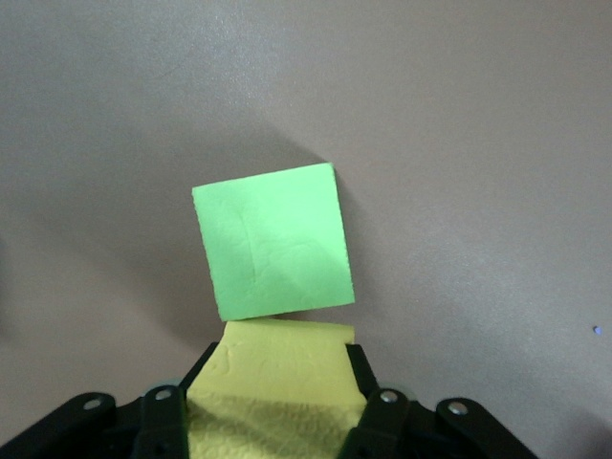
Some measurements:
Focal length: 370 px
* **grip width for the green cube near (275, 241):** 6cm
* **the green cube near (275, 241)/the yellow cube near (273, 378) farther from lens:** the green cube
